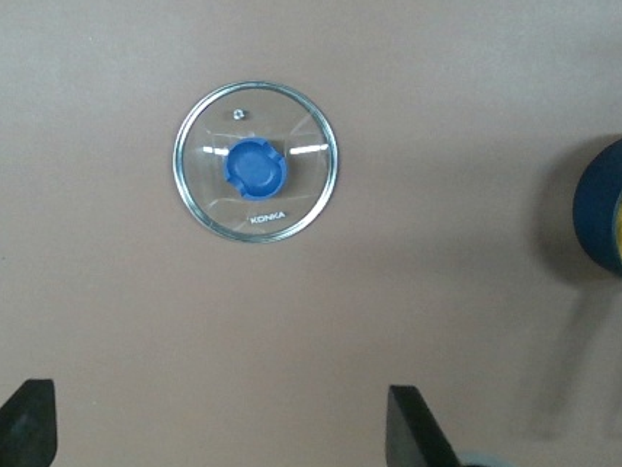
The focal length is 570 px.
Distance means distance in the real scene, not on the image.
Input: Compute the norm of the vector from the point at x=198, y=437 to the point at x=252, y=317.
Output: About 15.9cm, straight-line.
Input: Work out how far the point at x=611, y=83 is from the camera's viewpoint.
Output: Approximately 61.2cm.
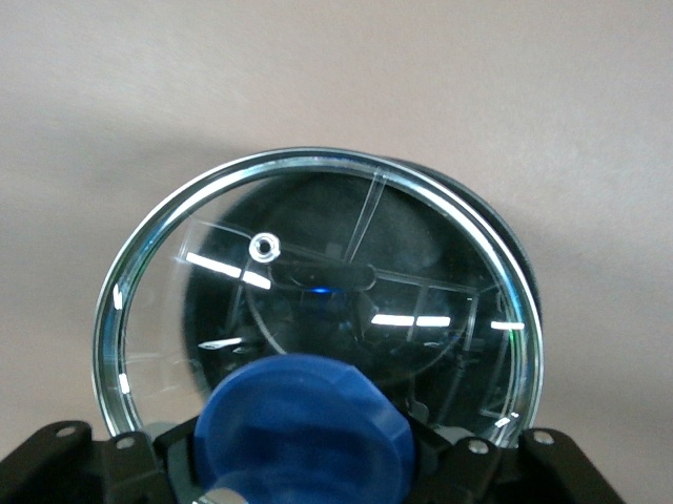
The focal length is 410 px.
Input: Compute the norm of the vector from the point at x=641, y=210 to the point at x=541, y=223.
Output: About 6.1cm, straight-line.
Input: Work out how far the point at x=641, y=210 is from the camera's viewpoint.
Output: Approximately 24.9cm.
